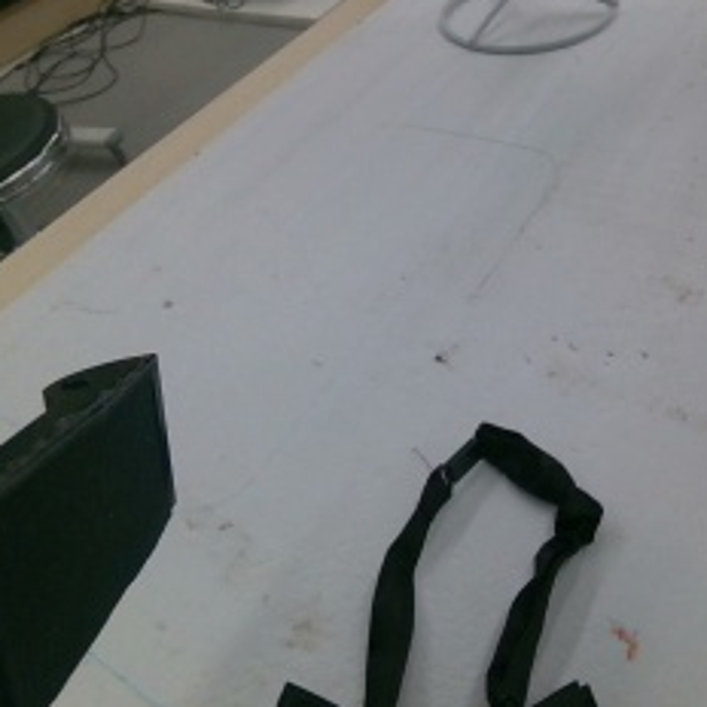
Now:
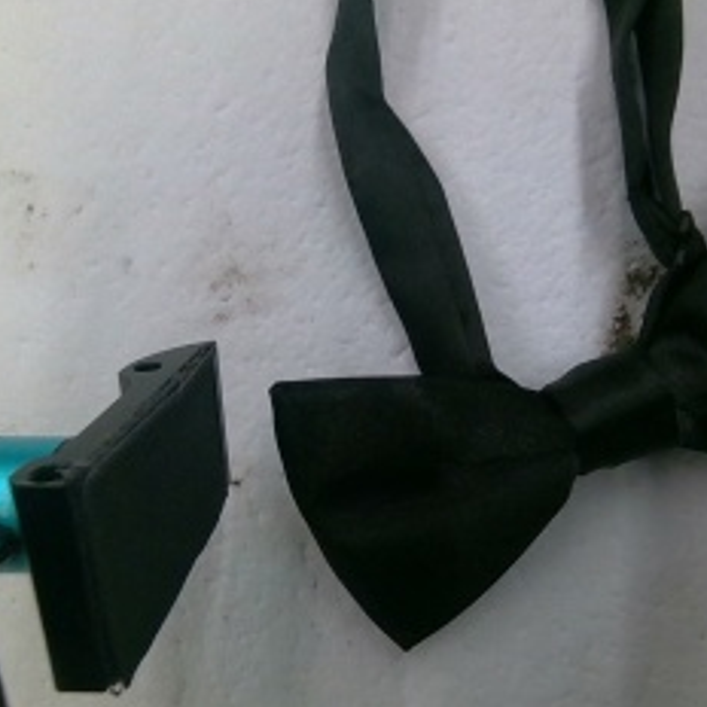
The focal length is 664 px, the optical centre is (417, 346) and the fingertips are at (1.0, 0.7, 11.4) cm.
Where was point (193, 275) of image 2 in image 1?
[289, 617]
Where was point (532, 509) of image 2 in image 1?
out of view
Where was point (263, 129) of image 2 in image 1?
[355, 562]
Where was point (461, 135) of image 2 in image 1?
[440, 606]
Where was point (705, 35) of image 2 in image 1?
[579, 607]
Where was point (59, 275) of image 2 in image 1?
[234, 590]
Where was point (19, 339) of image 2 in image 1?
[203, 611]
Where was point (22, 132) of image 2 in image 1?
[258, 518]
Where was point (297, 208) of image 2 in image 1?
[350, 607]
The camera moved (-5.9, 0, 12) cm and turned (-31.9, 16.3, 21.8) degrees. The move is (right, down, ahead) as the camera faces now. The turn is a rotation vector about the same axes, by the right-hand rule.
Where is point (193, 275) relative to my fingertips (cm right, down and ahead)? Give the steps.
Match in image 1: (289, 617)
Lens distortion: small
With the camera's turn undone = (289, 617) rotated by (31.9, -16.3, -21.8) degrees = (140, 309)
Parallax in x = 140 - 193 = -53 px
Pixels from centre = 140 - 417 = -277 px
Depth = (focal length × move right - pixels from centre × move ahead) / parallax = (664 × (-5.9) - (-277) × 12) / (-53) = (-3917.6 - (-3324)) / (-53) = -593.6 / (-53) = 11.2 cm
Right of the camera = (x - centre x) × depth / focal length = (193 - 417) × 11.2 / 664 = -3.8 cm
Down from the camera = (y - centre y) × depth / focal length = (275 - 346) × 11.2 / 664 = -1.2 cm
Offset = (right, down, depth) - fingertips = (-3.8, -1.2, 11.2) - (1.0, 0.7, 11.4) = (-4.8, -1.9, -0.2) cm
If I closed now, would that point be between the fingertips? no
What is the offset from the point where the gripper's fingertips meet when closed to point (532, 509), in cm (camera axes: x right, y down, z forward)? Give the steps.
Match in image 1: out of view, so can't triangulate
Depth by eye ≈ 9.9 cm
Right of the camera = (x - centre x) × depth / focal length = (532 - 417) × 9.9 / 664 = 1.7 cm
Down from the camera = (y - centre y) × depth / focal length = (509 - 346) × 9.9 / 664 = 2.4 cm
Offset = (right, down, depth) - fingertips = (1.7, 2.4, 9.9) - (1.0, 0.7, 11.4) = (0.7, 1.7, -1.5) cm
If I closed now, would that point be between the fingertips? maybe
